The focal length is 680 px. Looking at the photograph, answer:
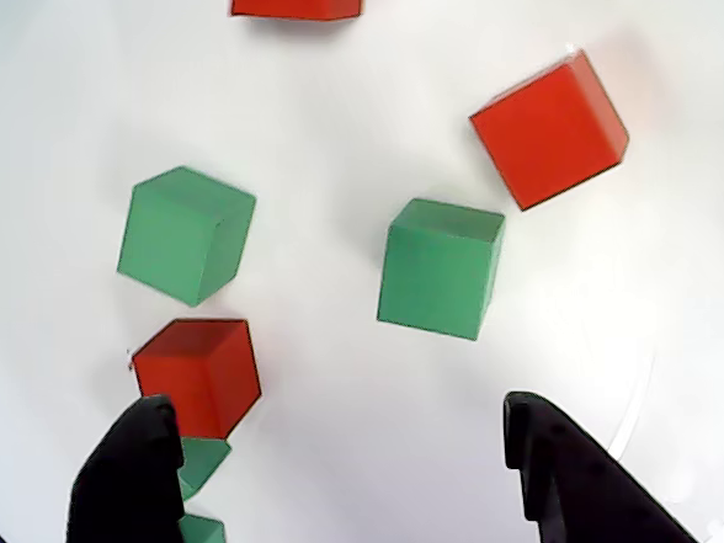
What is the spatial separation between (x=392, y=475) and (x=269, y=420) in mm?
37

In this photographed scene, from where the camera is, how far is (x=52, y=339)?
0.661 ft

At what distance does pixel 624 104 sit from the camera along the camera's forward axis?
0.413 feet

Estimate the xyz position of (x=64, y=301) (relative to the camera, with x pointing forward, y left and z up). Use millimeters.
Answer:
(194, 95, -9)

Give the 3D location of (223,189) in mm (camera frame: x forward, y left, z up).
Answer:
(155, 33, 19)

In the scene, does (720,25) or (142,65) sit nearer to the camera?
(720,25)

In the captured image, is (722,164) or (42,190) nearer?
(722,164)

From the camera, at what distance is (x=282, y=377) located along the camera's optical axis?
17.3 centimetres

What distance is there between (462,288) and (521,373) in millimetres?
33

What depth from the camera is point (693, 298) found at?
132 mm

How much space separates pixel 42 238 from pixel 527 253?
14.4cm

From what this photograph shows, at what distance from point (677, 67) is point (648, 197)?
2.9cm

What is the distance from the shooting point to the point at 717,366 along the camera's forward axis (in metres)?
0.13

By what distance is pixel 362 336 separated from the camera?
0.531ft

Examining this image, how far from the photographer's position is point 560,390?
0.15 m

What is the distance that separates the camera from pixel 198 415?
152mm

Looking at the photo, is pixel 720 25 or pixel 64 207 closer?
pixel 720 25

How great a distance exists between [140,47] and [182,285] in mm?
64

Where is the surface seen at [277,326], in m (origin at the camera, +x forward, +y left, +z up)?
(0.168, 0.021, -0.014)

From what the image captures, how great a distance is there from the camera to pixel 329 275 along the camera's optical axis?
15.9cm

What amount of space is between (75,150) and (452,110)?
107mm
